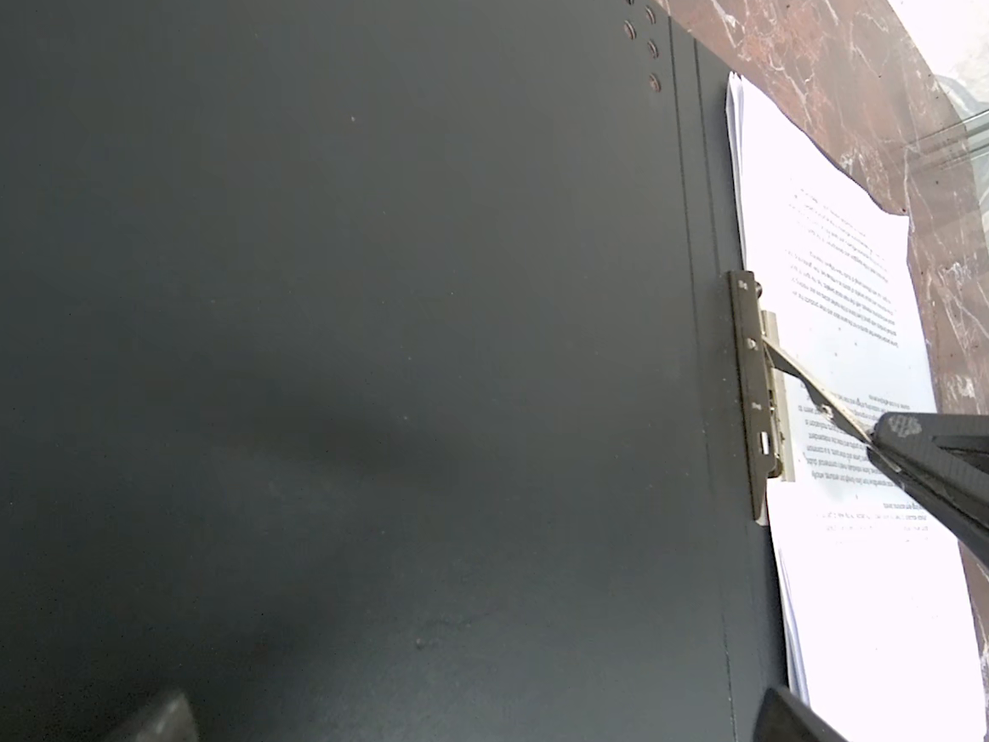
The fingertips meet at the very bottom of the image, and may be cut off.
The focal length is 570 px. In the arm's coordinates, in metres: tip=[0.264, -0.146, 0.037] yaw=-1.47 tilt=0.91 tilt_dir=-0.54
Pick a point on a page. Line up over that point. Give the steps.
Page: pixel (872, 578)
Going straight down, the gripper lands at: (373, 689)
Gap right in the picture ~ 0.267 m
Gap up in the picture ~ 0.008 m
Picture right, in the arm's axes = (cos(yaw), sin(yaw)) = (cos(-1.47), sin(-1.47)) = (0.101, -0.995)
Picture up, in the arm's axes = (-sin(yaw), cos(yaw)) = (0.995, 0.101)
Move = gap right * picture right + gap up * picture up = 0.267 * (0.101, -0.995) + 0.008 * (0.995, 0.101) = (0.035, -0.265) m
Goal = tip + move = (0.264, -0.146) + (0.035, -0.265) = (0.299, -0.411) m
Length of the move = sqrt(0.035**2 + (-0.265)**2) = 0.267 m
Lined up before the move (within 0.02 m)? 0.267 >= 0.02, so no
